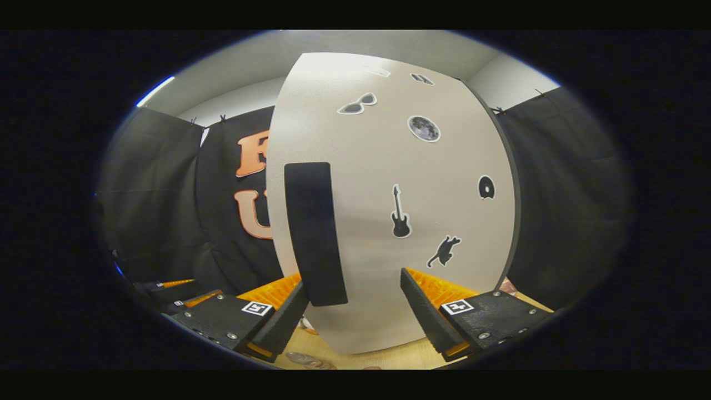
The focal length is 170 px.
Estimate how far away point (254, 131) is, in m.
0.703
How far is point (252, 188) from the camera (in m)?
0.759
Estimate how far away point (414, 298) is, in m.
0.106
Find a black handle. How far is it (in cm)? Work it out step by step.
Pixel: (313, 233)
Edges: (291, 237), (336, 231)
Size in pixels = √((336 - 291)² + (237 - 231)²) = 45 px
Real size ≈ 3.3 cm
Distance = focal length · real size / size in pixels = 170 · 3.3 / 45 = 12.5 cm
